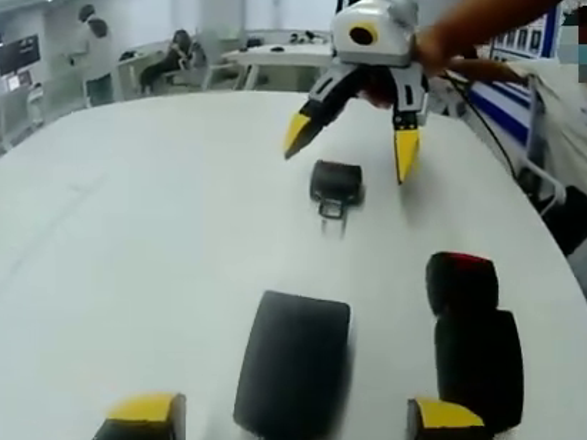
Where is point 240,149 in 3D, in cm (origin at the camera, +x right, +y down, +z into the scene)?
(-7.1, -9.7, 40.2)

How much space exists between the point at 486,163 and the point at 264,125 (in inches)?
14.68

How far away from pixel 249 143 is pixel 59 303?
1.039 ft

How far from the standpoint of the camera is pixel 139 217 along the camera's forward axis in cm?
27.6

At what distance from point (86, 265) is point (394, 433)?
0.27 meters

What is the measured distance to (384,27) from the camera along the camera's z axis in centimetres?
23.3

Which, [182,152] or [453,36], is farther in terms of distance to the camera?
[182,152]

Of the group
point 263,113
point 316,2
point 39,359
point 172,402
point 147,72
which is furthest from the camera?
point 147,72

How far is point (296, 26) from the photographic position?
3870 millimetres

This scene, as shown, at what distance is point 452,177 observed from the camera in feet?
1.19

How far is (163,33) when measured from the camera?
4005mm

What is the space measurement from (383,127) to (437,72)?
214mm

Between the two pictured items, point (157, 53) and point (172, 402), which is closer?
point (172, 402)

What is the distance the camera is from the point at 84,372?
0.14m

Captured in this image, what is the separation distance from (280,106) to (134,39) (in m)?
5.31

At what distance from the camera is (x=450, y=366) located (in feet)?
0.46

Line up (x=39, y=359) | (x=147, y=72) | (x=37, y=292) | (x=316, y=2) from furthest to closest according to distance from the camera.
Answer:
(x=147, y=72)
(x=316, y=2)
(x=37, y=292)
(x=39, y=359)

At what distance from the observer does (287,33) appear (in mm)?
3915

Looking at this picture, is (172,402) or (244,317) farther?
(244,317)

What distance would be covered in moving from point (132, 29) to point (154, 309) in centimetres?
576.1

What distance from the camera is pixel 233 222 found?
27.0 centimetres

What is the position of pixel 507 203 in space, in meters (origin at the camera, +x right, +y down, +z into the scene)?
(0.279, -0.030, 0.325)

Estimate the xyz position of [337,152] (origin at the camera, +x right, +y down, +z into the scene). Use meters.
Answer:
(0.060, -0.093, 0.401)
